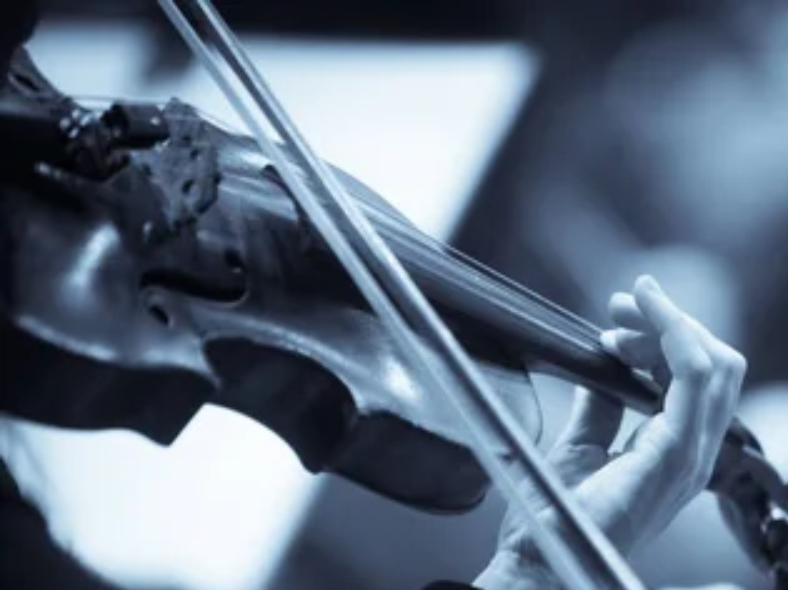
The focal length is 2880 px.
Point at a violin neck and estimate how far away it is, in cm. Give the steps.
Location: (514, 321)
Endpoints: (373, 218), (656, 408)
Size in the image = √((656 - 373)² + (408 - 218)²) = 341 px
Actual size ≈ 13.7 cm
Distance from the camera = focal length · actual size / size in the image = 2880 · 13.7 / 341 = 115.7 cm
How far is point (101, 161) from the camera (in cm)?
106.7
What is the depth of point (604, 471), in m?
1.127
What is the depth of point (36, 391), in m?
1.021
